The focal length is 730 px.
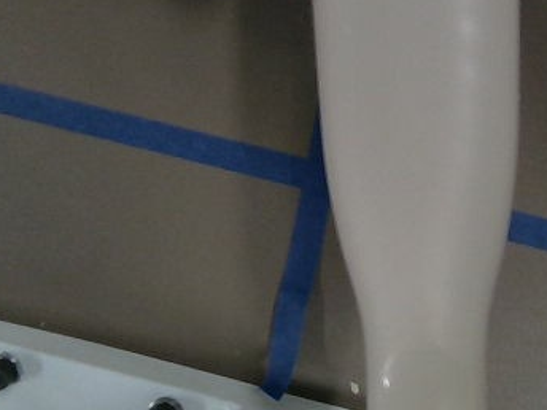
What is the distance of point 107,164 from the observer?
25.0 centimetres

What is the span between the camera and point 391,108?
0.385 ft

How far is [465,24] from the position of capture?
0.116m

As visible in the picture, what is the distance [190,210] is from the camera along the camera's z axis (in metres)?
0.247

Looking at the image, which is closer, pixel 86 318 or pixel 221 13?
pixel 221 13

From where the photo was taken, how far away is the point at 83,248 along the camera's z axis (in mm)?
261

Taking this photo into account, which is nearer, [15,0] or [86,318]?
[15,0]

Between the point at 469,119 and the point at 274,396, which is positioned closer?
the point at 469,119

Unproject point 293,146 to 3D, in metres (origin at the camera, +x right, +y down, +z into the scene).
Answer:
(0.006, -0.018, 0.232)

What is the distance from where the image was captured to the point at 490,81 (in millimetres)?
117

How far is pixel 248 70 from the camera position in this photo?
22.9cm

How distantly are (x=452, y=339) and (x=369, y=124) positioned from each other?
0.037 m

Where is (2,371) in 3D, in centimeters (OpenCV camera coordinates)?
(-9.2, 5.7, 26.1)

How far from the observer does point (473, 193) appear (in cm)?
11.6

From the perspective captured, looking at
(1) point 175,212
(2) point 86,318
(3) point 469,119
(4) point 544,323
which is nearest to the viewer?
(3) point 469,119

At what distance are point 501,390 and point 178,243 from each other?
0.119 m

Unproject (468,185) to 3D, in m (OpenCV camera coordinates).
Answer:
(0.031, -0.003, 0.116)

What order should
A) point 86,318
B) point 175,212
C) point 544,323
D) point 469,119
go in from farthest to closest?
point 86,318 → point 175,212 → point 544,323 → point 469,119

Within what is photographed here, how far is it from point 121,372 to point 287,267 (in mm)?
69

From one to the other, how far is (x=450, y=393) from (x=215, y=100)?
0.143 metres

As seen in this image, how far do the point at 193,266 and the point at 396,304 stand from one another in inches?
5.62

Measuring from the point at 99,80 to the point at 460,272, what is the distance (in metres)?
0.160

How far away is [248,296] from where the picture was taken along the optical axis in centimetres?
25.0
